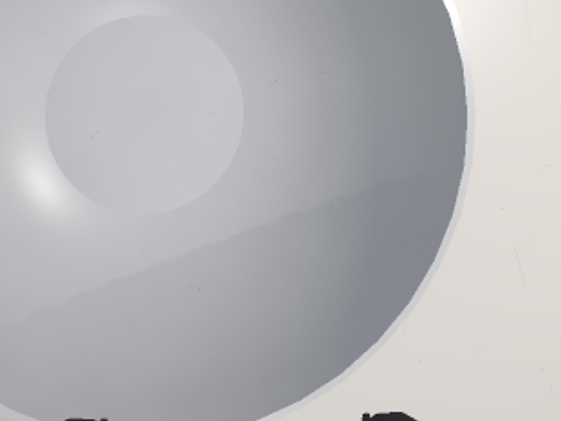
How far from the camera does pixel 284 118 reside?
0.252 meters

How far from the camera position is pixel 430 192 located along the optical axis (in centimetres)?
21.6

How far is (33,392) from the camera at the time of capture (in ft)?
0.629

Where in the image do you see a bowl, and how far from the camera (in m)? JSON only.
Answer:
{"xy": [152, 123], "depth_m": 0.243}

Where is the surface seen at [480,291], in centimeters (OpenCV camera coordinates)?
(9.9, 4.0, 31.4)

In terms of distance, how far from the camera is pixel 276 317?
0.237 meters

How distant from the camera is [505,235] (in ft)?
1.017

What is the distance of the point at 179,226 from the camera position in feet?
0.835

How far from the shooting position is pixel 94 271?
0.786 feet

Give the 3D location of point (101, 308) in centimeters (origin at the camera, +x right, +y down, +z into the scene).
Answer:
(-6.5, 3.6, 23.4)

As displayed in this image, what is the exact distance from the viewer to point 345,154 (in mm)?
243
